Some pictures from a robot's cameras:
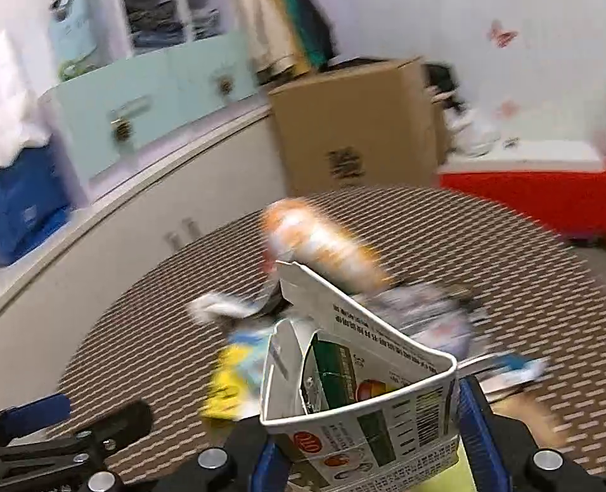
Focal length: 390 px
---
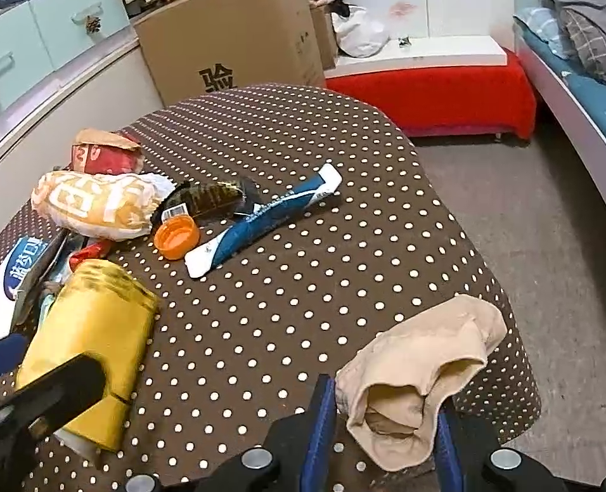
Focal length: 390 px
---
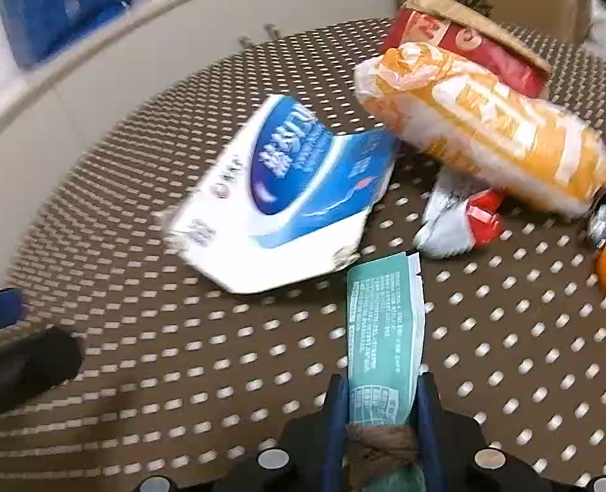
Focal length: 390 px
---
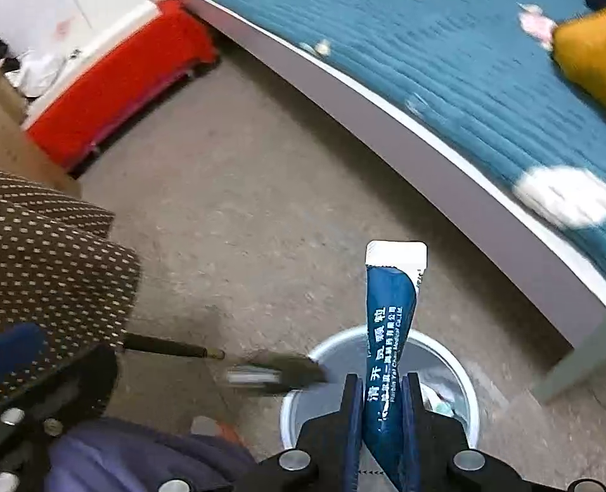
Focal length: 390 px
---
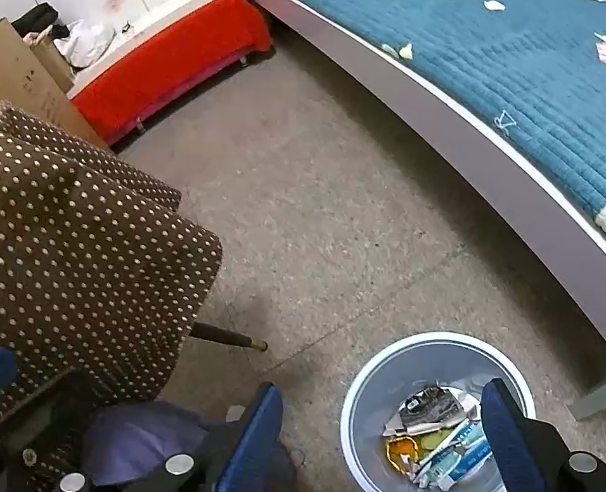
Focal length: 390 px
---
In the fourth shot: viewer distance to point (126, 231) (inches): 46.1
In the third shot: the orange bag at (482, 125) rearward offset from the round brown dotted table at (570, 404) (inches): 1.4
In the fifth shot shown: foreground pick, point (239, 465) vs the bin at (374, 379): point (239, 465)
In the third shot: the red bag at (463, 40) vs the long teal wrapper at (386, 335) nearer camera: long teal wrapper
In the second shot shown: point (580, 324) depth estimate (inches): 31.1
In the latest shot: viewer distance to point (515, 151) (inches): 16.3
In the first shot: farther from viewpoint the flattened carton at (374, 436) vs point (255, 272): point (255, 272)
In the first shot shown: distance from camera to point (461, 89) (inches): 59.9
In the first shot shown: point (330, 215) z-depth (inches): 20.1
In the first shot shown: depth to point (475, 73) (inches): 57.4
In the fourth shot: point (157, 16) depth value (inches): 48.5
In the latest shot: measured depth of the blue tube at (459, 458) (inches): 20.7
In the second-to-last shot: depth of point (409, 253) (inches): 5.4
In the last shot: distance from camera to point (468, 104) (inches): 18.2
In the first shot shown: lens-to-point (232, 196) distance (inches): 42.8
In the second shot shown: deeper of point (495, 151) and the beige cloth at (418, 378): point (495, 151)
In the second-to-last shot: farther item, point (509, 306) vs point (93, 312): point (509, 306)
